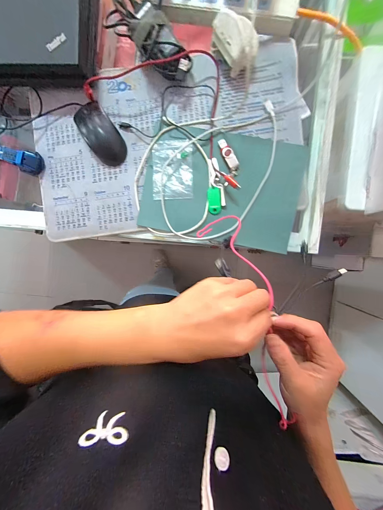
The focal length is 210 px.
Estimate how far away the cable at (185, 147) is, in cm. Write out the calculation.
Edge pixels: (136, 171), (271, 171)
True size ≈ 23.4 cm
Apparent size = 271 - 136 = 135 px
Distance from the camera = focal length · true size / apparent size = 210 · 23.4 / 135 = 36.4 cm
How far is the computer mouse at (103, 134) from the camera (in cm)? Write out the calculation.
Edge pixels: (80, 106), (121, 165)
True size ≈ 12.5 cm
Apparent size = √((121 - 80)² + (165 - 106)²) = 72 px
Distance from the camera = focal length · true size / apparent size = 210 · 12.5 / 72 = 36.5 cm
